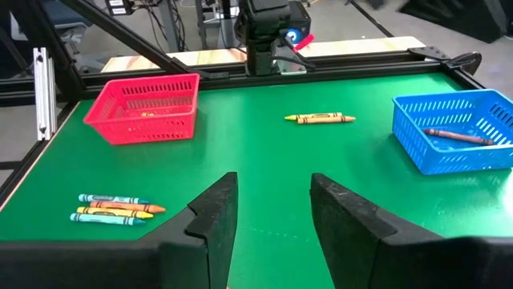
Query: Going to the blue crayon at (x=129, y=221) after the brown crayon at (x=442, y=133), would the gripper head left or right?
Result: Left
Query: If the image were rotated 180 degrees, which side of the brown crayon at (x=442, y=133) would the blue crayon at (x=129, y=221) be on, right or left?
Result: Right
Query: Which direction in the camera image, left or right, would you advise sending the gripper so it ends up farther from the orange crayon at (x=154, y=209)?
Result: Right
